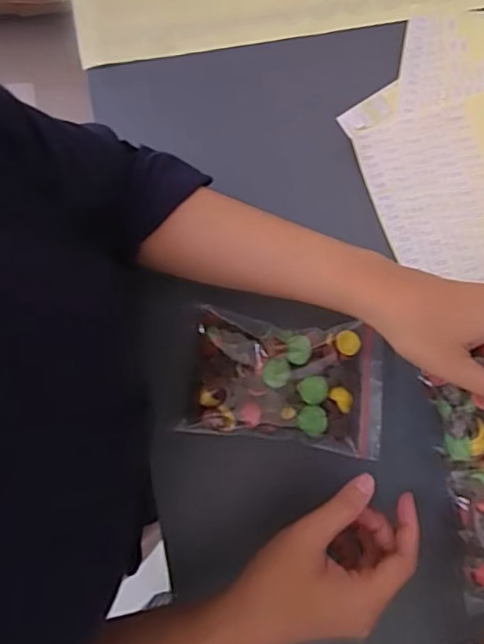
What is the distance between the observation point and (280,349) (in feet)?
1.332

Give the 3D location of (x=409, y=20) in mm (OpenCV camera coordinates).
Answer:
(155, -279, 438)

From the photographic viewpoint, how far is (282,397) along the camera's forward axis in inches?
16.15

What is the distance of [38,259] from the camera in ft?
1.169

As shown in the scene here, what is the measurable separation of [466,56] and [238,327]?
1.037ft

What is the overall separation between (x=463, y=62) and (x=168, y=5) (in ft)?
0.905

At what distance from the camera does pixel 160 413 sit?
423 mm

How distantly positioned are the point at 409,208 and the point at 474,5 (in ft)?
0.696

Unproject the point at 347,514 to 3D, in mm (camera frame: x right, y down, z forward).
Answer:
(66, 109, 360)

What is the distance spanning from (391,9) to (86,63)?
0.280 meters

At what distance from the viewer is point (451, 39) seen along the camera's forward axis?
437 millimetres

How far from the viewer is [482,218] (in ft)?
1.409

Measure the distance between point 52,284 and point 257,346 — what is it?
0.147 meters

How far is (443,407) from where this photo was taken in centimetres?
36.2

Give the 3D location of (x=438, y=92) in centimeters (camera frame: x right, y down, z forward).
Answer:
(17.6, -20.6, 43.5)

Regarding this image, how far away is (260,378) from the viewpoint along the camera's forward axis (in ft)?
1.325

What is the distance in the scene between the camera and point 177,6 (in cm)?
44.9

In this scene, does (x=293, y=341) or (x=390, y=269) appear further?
(x=293, y=341)

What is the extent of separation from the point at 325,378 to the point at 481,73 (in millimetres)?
303
